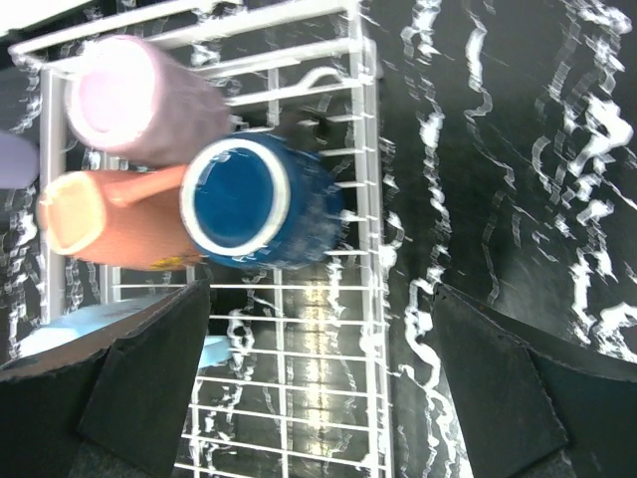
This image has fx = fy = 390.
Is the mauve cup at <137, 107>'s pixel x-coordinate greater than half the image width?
no
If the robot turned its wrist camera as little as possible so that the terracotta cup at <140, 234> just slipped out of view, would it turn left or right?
right
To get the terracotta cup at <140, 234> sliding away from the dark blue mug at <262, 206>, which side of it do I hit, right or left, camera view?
right
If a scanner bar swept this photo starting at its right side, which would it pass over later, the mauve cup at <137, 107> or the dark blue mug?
the mauve cup
